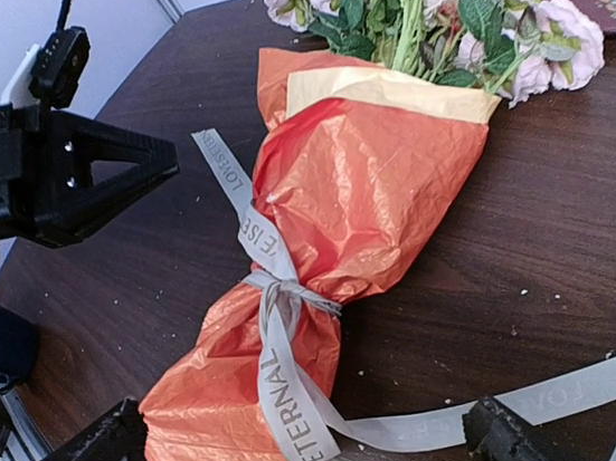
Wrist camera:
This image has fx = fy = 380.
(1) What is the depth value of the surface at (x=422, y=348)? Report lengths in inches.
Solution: 8.2 in
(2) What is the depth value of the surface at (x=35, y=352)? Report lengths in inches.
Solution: 12.9 in
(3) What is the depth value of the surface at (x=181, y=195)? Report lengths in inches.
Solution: 14.0 in
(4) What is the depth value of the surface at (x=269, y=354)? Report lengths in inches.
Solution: 6.8 in
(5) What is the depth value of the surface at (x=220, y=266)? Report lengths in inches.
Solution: 11.6 in
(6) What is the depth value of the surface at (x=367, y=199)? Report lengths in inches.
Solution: 8.0 in
